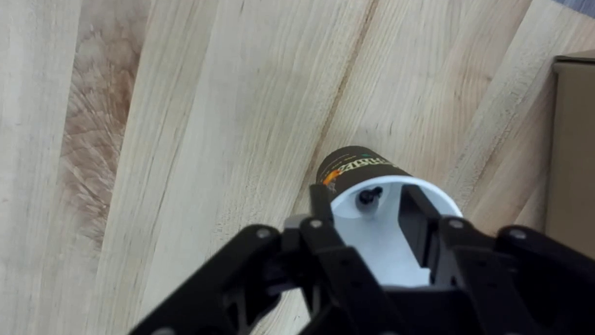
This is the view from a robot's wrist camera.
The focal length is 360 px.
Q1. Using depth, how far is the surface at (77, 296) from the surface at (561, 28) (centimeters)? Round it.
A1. 46

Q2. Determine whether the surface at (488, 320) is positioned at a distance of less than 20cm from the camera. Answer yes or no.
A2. yes

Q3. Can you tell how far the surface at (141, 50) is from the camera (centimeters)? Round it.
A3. 25

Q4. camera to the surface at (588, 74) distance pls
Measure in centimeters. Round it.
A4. 25

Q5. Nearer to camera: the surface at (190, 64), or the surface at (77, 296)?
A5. surface at (190, 64)

